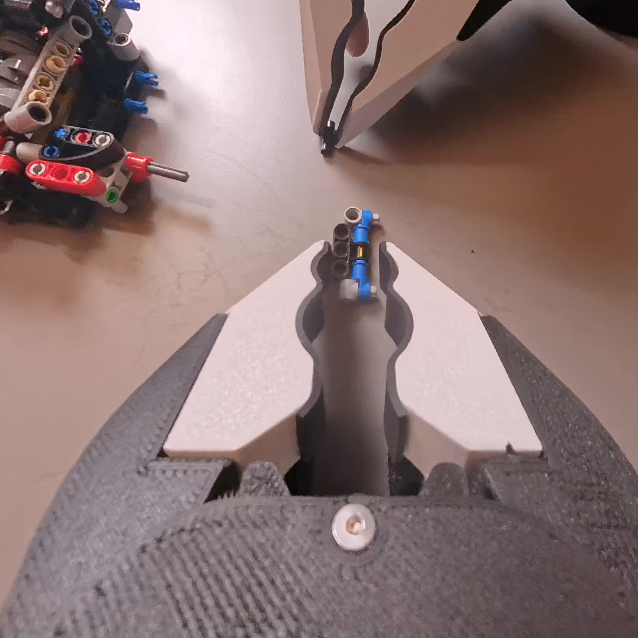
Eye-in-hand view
**Does the black-and-blue subassembly @ (x=355, y=253) appear deeper in the image than the spot at pixel (x=489, y=612)?
a: No
b: Yes**
b: Yes

**Which object has the greater depth, the spot at pixel (x=503, y=305) or the spot at pixel (x=200, y=44)?
a: the spot at pixel (x=503, y=305)
b: the spot at pixel (x=200, y=44)**
b: the spot at pixel (x=200, y=44)

**Is the spot at pixel (x=601, y=404) more than 90 mm from where the picture was taken?
a: Yes
b: No**
a: Yes

